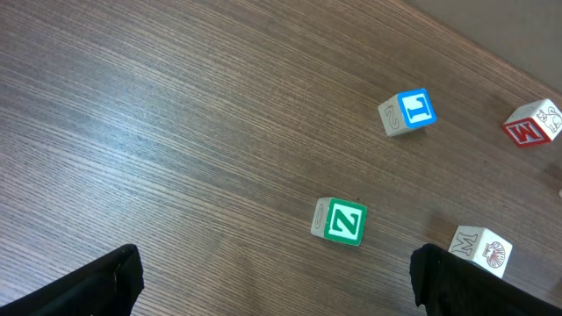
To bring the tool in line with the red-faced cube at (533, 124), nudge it right.
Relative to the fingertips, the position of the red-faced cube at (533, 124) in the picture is higher.
